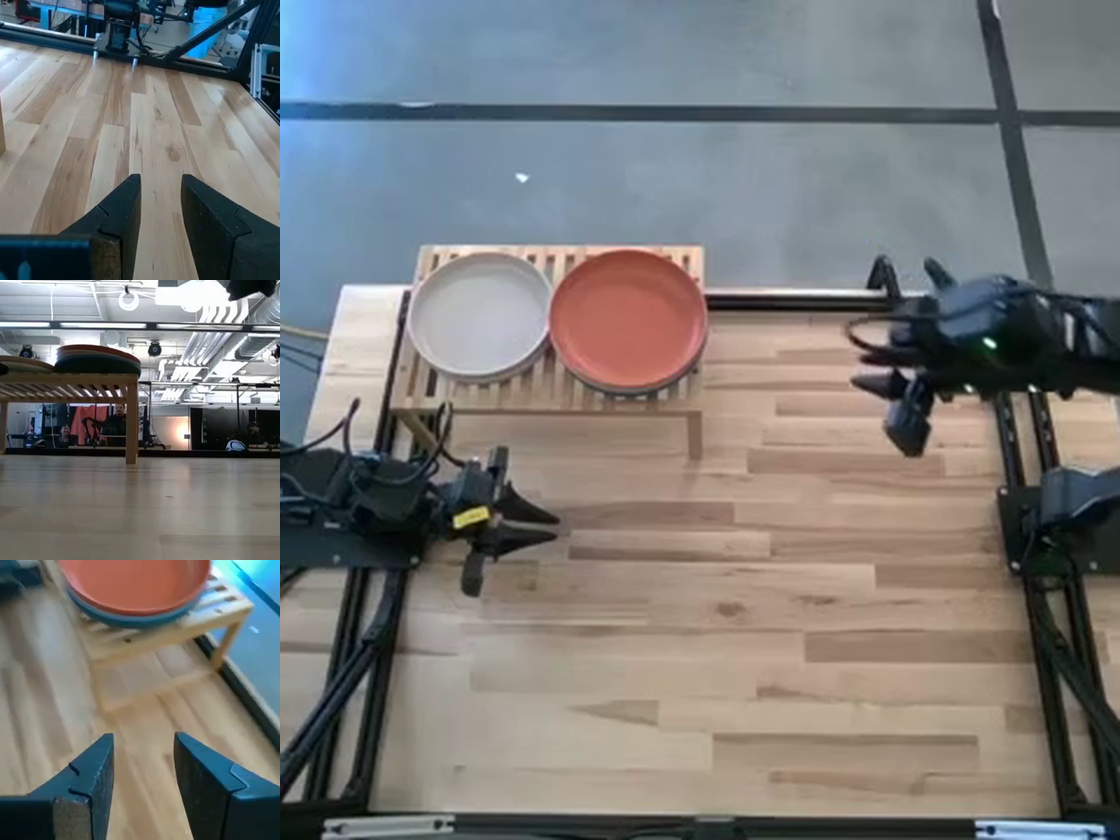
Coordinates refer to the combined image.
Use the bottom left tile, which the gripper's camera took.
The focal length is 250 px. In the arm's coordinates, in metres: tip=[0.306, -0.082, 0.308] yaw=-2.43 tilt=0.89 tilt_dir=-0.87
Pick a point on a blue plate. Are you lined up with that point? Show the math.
Blue plate: at (124, 616)
Going straight down, the gripper lands at: (126, 817)
Error right in the image: about -0.006 m
Error up in the image: about 0.192 m
Image right, in the arm's axes = (cos(yaw), sin(yaw)) = (cos(-2.43), sin(-2.43)) = (-0.757, -0.653)
Image up, in the arm's axes = (-sin(yaw), cos(yaw)) = (0.653, -0.757)
Move = error right * image right + error up * image up = -0.006 * (-0.757, -0.653) + 0.192 * (0.653, -0.757) = (0.130, -0.141) m
Goal = tip + move = (0.306, -0.082) + (0.130, -0.141) = (0.436, -0.223) m
Length of the move = sqrt(0.130^2 + (-0.141)^2) = 0.192 m
Lined up (within 0.02 m)? 0.192 >= 0.02, so no
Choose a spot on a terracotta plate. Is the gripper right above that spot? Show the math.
Terracotta plate: at (132, 578)
Going straight down, the gripper lands at: (126, 817)
Error right in the image: about 0.005 m
Error up in the image: about 0.280 m
Image right, in the arm's axes = (cos(yaw), sin(yaw)) = (cos(-2.43), sin(-2.43)) = (-0.757, -0.653)
Image up, in the arm's axes = (-sin(yaw), cos(yaw)) = (0.653, -0.757)
Move = error right * image right + error up * image up = 0.005 * (-0.757, -0.653) + 0.280 * (0.653, -0.757) = (0.179, -0.215) m
Goal = tip + move = (0.306, -0.082) + (0.179, -0.215) = (0.485, -0.297) m
Length of the move = sqrt(0.179^2 + (-0.215)^2) = 0.280 m
Lined up (within 0.02 m)? 0.280 >= 0.02, so no
